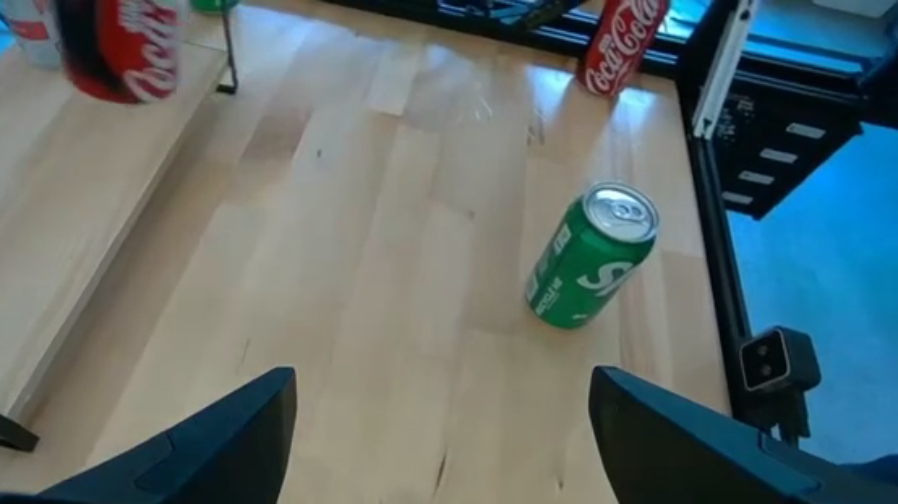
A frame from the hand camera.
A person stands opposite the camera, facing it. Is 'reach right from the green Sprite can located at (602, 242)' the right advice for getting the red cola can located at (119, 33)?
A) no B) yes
B
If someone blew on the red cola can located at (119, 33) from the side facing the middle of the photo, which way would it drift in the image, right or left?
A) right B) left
B
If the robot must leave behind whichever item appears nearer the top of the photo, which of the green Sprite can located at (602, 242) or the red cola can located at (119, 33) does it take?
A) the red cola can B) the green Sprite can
B
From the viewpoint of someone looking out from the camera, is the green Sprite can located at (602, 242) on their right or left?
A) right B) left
A
